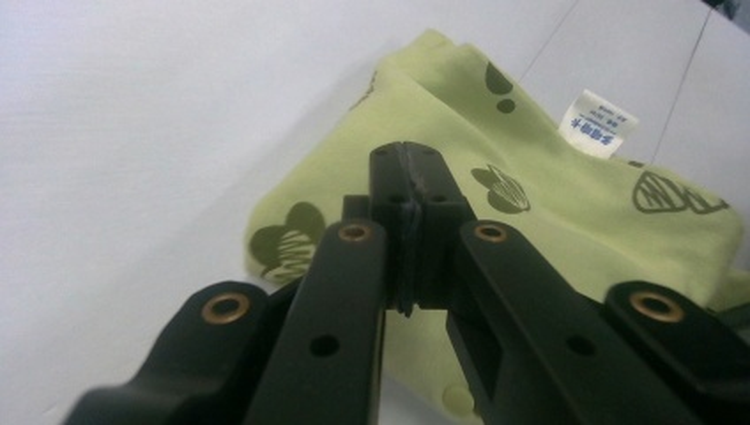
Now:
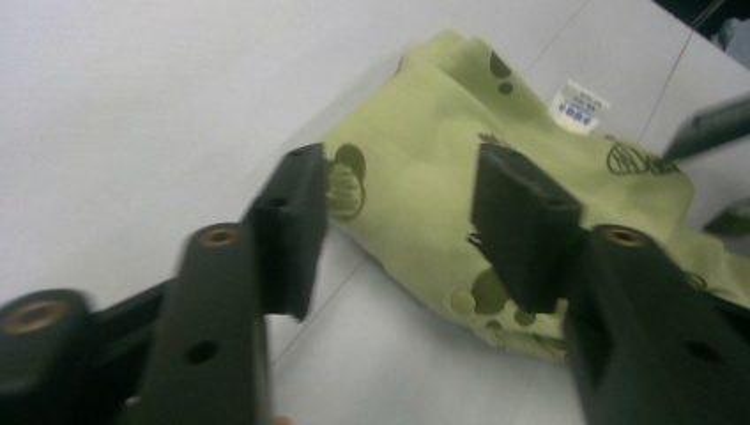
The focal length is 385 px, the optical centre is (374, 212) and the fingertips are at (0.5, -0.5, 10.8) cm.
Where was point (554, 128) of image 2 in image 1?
[566, 151]
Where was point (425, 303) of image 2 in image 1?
[421, 400]
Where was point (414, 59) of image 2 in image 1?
[391, 75]
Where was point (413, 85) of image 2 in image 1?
[387, 114]
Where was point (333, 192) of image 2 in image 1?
[285, 266]
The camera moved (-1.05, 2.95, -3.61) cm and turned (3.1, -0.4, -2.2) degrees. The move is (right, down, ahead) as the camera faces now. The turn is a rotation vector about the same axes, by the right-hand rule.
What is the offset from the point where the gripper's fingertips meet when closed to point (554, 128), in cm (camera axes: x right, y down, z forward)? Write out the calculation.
Match in image 1: (566, 151)
Lens distortion: small
With the camera's turn undone = (566, 151) rotated by (-3.1, 0.4, 2.2) degrees = (570, 179)
Parallax in y = 179 - 128 = 51 px
Pixels from centre = 179 - 212 = -33 px
Depth = (focal length · move down - pixels from centre · move ahead) / parallax = (385 · 2.95 - (-33) · (-3.61)) / 51 = (1135.75 - 119.13) / 51 = 1016.62 / 51 = 19.9 cm
Right of the camera = (x - centre x) · depth / focal length = (554 - 374) · 19.9 / 385 = 9.3 cm
Down from the camera = (y - centre y) · depth / focal length = (128 - 212) · 19.9 / 385 = -4.3 cm
Offset = (right, down, depth) - fingertips = (9.3, -4.3, 19.9) - (0.5, -0.5, 10.8) = (8.8, -3.8, 9.1) cm
Between the fingers? no
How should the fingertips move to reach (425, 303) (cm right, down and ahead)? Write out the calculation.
Match in image 1: (421, 400)
Lens distortion: small
With the camera's turn undone = (421, 400) rotated by (-3.1, 0.4, 2.2) degrees = (417, 428)
Parallax in y = 428 - 303 = 125 px
Pixels from centre = 428 - 212 = 216 px
Depth = (focal length · move down - pixels from centre · move ahead) / parallax = (385 · 2.95 - 216 · (-3.61)) / 125 = (1135.75 - (-779.76)) / 125 = 1915.51 / 125 = 15.3 cm
Right of the camera = (x - centre x) · depth / focal length = (425 - 374) · 15.3 / 385 = 2.0 cm
Down from the camera = (y - centre y) · depth / focal length = (303 - 212) · 15.3 / 385 = 3.6 cm
Offset = (right, down, depth) - fingertips = (2.0, 3.6, 15.3) - (0.5, -0.5, 10.8) = (1.5, 4.1, 4.5) cm
Between the fingers? no
